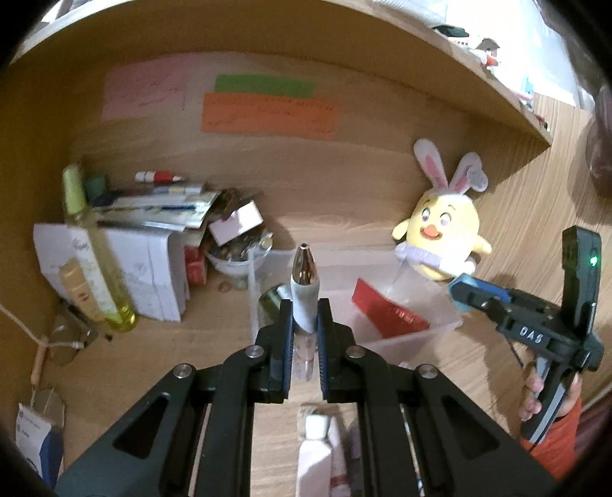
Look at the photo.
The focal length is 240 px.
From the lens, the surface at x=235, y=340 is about 275 millimeters away.
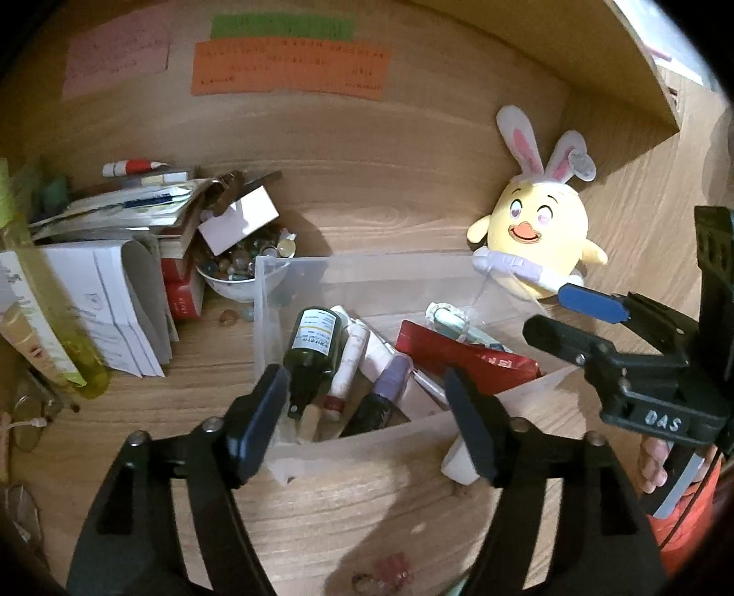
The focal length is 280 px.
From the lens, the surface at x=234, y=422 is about 74 millimeters away.
